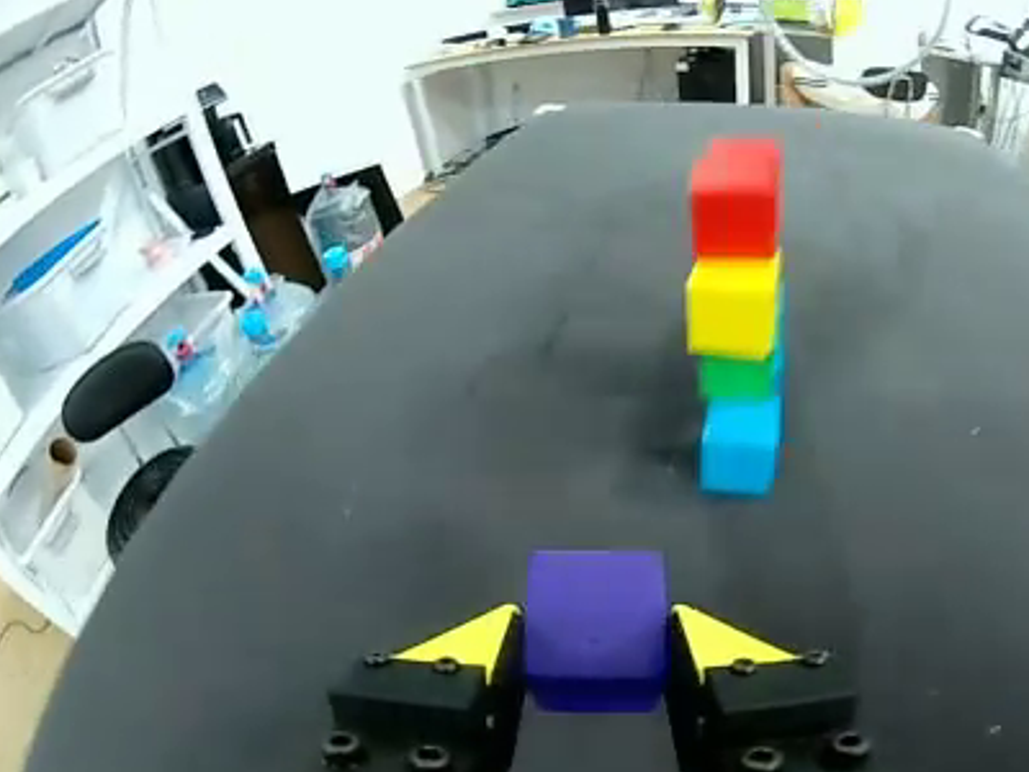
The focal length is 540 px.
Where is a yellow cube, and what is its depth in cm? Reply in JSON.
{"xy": [731, 292], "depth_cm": 18.4}
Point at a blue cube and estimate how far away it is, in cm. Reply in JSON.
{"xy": [742, 428], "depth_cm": 21.3}
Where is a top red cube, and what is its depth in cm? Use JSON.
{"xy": [737, 176], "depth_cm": 18.5}
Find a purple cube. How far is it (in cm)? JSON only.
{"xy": [595, 613], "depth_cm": 10.4}
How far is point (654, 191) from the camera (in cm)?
46.9
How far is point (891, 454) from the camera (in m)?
0.231
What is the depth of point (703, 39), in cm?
194.4
